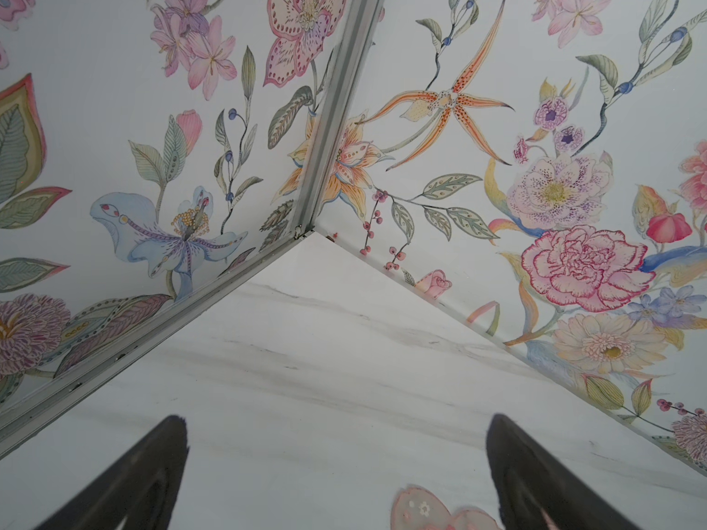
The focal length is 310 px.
Operator: Report the point-to-point distance between the spot at pixel <664, 162> and the spot at pixel <433, 495>.
Options: 32in | 18in
Robot: 18in
Operator: How far would I have to move to get from the spot at pixel <610, 364> to the spot at pixel <253, 106> in a straight line?
Options: 14in | 25in | 45in | 80in
Robot: 25in
Operator: For the spot at pixel <253, 106> and the spot at pixel <610, 364>, whose distance to the camera is larger?
Options: the spot at pixel <610, 364> | the spot at pixel <253, 106>
Robot: the spot at pixel <610, 364>
Operator: How much distance separates the camera from the spot at pixel <505, 275>?
Options: 38in | 21in
Robot: 21in
Operator: Camera distance of the spot at pixel <664, 162>?
Options: 9in | 16in
Robot: 16in
Operator: Tell me whether the spot at pixel <205, 298> is closer to the camera than the spot at pixel <433, 495>.
Options: Yes | No
Robot: No
Operator: Tell me the distance from the camera to the spot at pixel <286, 272>.
Options: 28in | 42in | 19in
Robot: 19in
